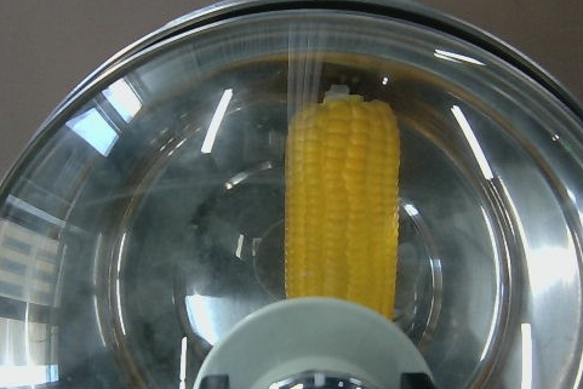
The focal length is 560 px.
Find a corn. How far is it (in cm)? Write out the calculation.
Pixel: (343, 139)
Edge pixels: (286, 205), (396, 207)
Span in the image = sqrt((396 - 286)**2 + (207 - 205)**2) = 110 px
Physical span ~ 4.6 cm
Depth = focal length * physical span / span in the image = 560 * 4.6 / 110 = 23.4 cm
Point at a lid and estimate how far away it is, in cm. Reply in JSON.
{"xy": [130, 236], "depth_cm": 24.5}
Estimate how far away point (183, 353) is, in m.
0.28
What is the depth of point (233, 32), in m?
0.19
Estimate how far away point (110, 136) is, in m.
0.21
